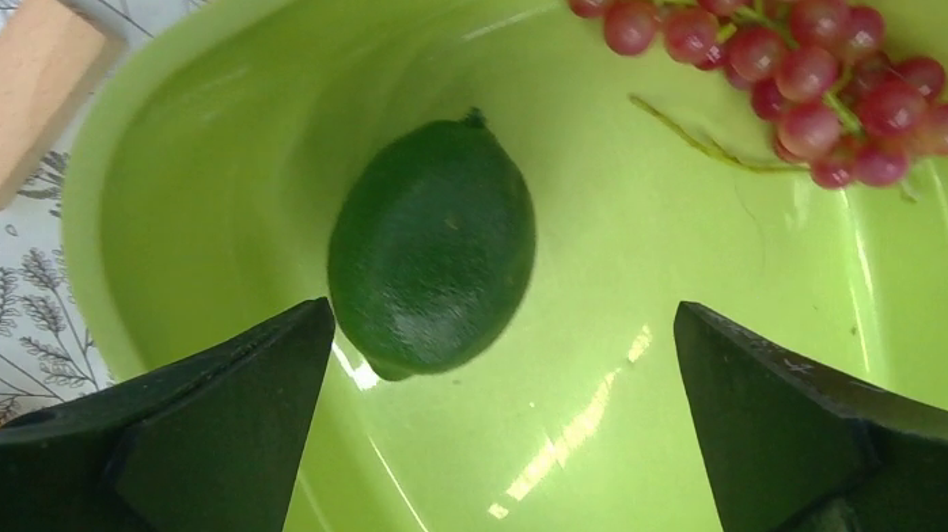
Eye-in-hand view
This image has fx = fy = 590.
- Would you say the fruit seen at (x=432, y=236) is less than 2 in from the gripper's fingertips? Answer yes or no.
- yes
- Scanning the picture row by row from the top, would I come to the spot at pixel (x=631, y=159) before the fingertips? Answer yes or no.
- yes
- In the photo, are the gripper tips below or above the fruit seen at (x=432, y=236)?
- below
